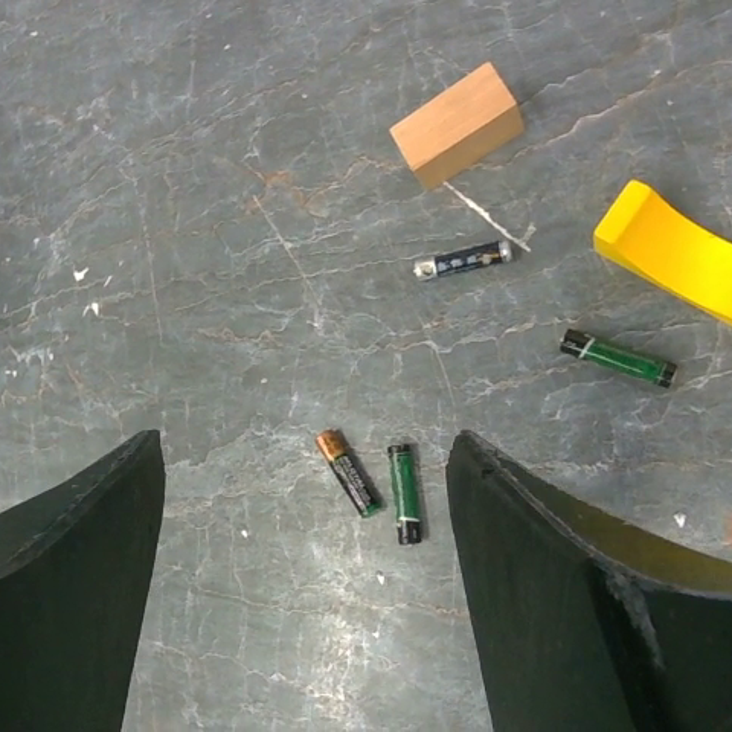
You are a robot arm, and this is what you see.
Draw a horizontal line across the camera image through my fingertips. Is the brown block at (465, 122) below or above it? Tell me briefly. In the camera image, the brown block at (465, 122) is above the fingertips.
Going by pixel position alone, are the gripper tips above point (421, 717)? Yes.
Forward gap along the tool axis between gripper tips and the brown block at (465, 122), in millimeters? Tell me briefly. 172 mm in the pointing direction.
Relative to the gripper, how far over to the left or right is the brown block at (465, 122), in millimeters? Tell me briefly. 66 mm right.
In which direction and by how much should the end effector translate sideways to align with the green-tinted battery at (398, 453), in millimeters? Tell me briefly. It's 39 mm right.
